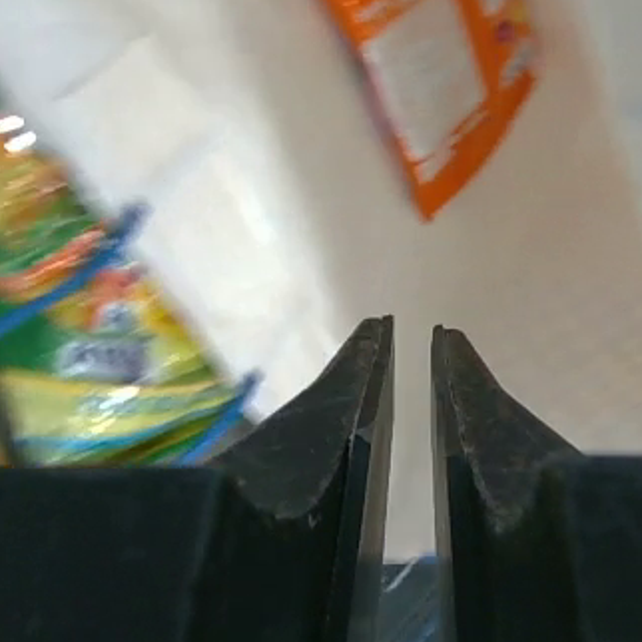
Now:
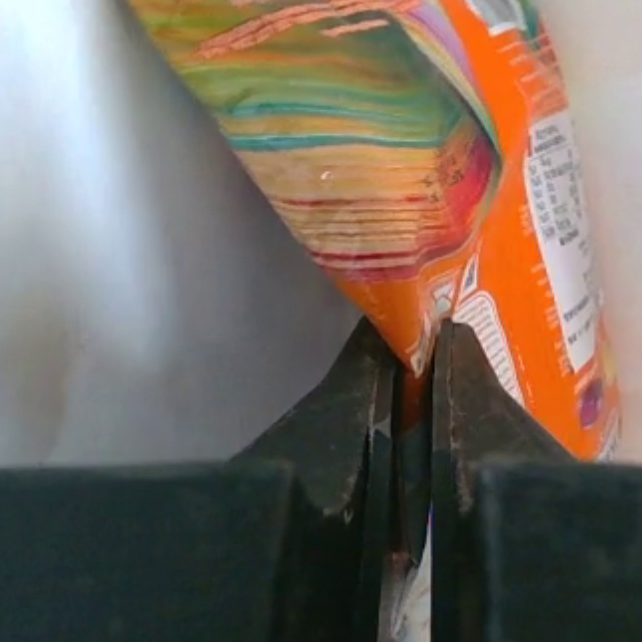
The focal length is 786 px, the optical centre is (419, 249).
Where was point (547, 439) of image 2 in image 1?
on the gripper
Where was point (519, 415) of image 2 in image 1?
on the gripper
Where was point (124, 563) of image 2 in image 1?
on the gripper
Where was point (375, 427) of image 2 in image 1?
on the gripper
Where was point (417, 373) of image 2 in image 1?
on the gripper
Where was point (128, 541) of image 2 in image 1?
on the gripper
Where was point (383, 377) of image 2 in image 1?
on the gripper
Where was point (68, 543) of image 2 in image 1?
on the gripper
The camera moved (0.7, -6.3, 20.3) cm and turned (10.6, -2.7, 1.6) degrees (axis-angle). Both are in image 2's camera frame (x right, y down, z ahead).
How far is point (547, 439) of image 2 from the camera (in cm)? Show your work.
Match in image 1: it moves with the camera, so can't triangulate
Depth ≈ 9.0 cm
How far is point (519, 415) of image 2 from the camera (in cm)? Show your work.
Match in image 1: it moves with the camera, so can't triangulate
Depth ≈ 9.8 cm
